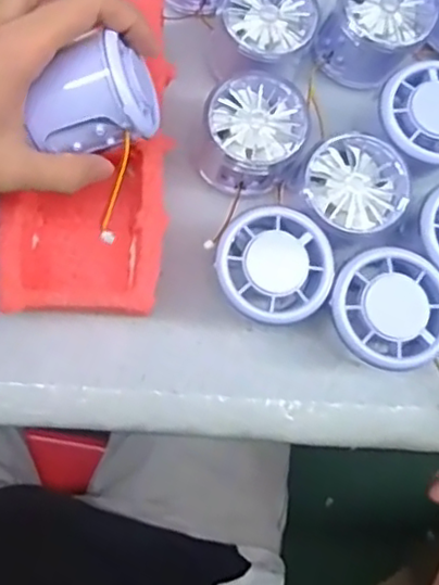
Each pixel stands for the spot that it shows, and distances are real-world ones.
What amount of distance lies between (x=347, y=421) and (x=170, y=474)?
209 millimetres

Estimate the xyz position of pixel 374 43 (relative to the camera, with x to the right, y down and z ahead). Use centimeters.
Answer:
(8.7, -14.0, 36.7)

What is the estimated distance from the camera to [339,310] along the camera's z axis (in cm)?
34.5

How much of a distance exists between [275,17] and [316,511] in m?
0.910

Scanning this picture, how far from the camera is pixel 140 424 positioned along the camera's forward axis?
0.390m

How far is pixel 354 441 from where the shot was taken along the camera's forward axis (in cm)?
40.3

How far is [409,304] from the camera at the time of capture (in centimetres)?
34.9

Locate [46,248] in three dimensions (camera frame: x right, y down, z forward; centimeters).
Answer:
(-9.8, -2.6, 37.1)

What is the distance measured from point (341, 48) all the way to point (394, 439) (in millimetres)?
220

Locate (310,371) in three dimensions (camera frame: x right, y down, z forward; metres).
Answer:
(0.048, 0.039, 0.398)

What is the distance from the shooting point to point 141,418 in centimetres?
38.9

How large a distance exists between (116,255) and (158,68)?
0.107m

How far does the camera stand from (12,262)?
13.31 inches

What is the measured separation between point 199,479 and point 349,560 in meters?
0.596

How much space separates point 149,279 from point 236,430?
10.1cm

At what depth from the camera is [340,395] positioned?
39.9cm

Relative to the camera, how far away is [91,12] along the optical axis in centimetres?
27.3

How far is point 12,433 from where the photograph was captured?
624 mm
